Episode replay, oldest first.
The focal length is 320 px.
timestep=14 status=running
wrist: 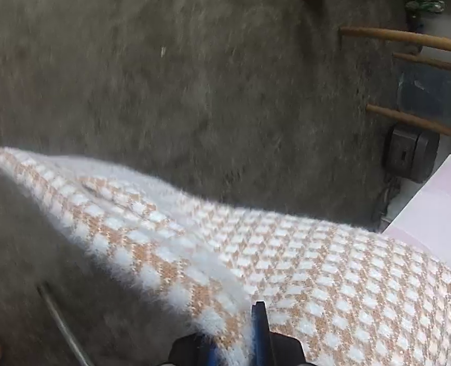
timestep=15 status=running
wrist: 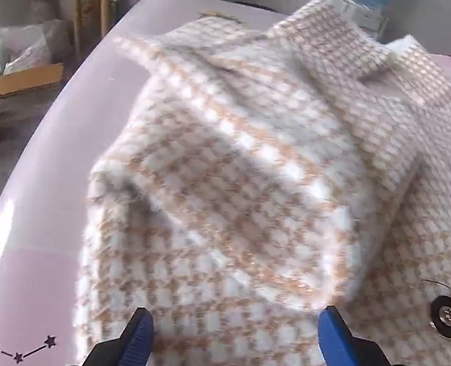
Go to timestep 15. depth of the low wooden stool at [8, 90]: 0.71 m
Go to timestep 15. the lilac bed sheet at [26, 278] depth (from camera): 0.13 m
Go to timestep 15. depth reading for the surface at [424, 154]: 0.23 m
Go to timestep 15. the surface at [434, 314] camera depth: 0.14 m
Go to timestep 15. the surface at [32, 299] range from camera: 0.12 m
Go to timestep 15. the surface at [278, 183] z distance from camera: 0.15 m
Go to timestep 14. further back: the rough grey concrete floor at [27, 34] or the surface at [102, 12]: the surface at [102, 12]
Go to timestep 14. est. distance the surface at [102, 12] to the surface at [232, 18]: 0.24 m
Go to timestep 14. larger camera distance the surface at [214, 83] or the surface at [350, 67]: the surface at [350, 67]
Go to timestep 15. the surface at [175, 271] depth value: 0.13 m
